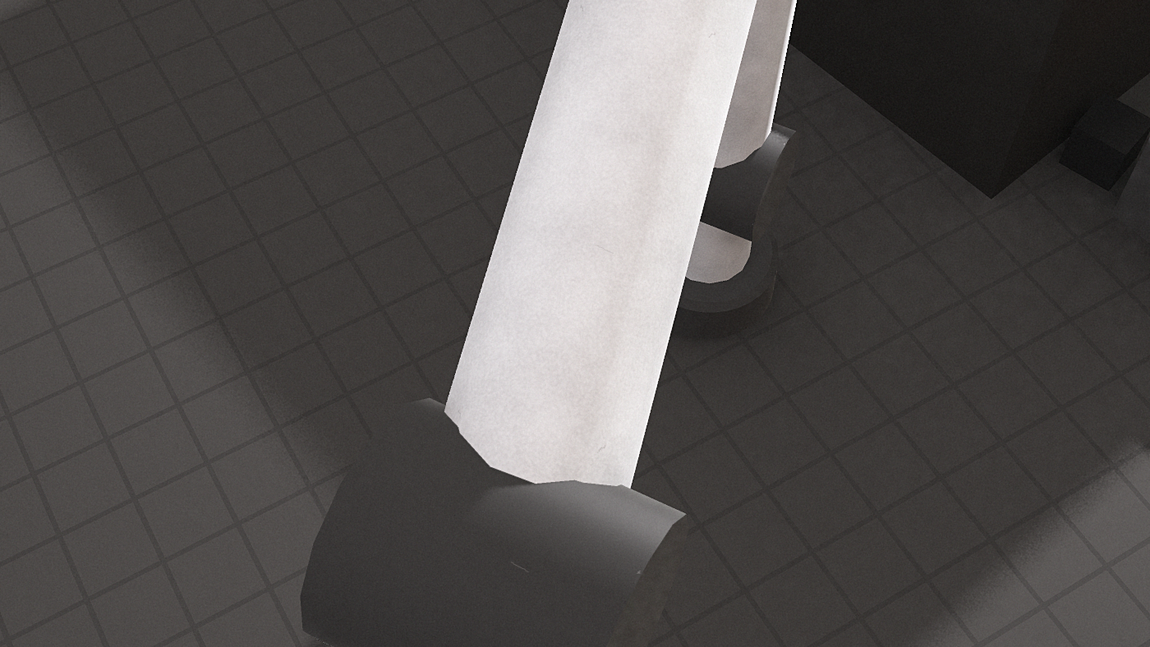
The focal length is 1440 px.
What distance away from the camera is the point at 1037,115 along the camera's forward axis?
816 millimetres

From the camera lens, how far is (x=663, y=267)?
333 mm

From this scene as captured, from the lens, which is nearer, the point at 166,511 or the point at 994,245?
the point at 166,511

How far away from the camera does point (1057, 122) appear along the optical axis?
2.790 ft

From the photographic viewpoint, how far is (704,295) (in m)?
0.785

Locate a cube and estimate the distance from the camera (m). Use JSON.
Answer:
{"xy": [1106, 141], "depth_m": 0.840}

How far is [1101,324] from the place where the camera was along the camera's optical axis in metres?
0.813

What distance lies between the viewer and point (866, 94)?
899mm

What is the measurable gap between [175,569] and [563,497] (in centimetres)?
48.8

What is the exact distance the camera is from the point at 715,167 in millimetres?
710

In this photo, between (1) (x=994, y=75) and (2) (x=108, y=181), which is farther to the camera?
(2) (x=108, y=181)

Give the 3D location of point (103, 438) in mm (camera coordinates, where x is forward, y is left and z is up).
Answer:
(782, 256, -63)

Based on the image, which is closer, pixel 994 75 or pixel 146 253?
pixel 994 75

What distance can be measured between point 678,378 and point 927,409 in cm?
13.6

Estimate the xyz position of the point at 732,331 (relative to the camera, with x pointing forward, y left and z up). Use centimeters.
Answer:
(80.5, -8.8, -0.4)

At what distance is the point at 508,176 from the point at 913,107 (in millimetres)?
248

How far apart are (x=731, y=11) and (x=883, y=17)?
519mm

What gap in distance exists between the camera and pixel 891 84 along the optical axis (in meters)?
0.873
